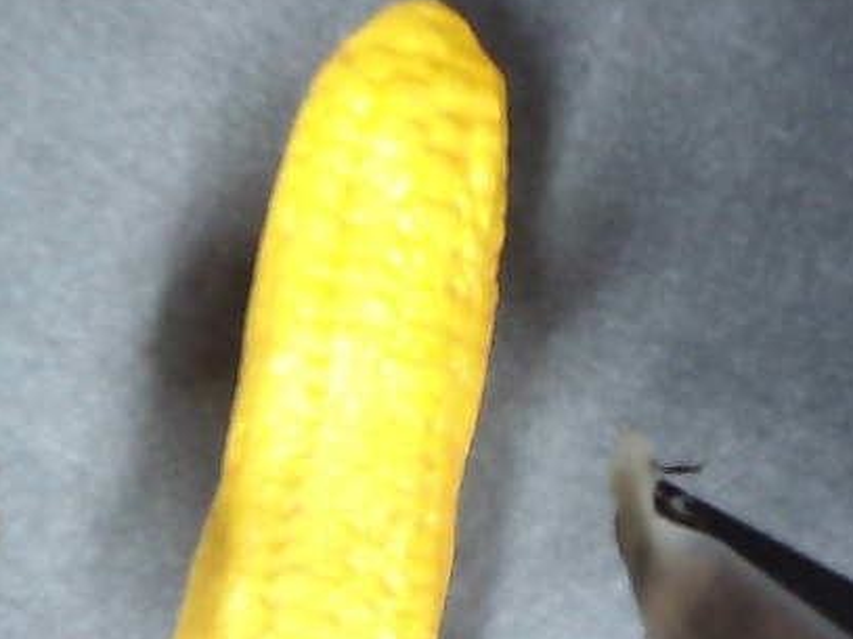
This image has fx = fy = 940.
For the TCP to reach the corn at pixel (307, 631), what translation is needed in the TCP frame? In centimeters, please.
left by 0.1 / down by 1.2 / back by 1.6

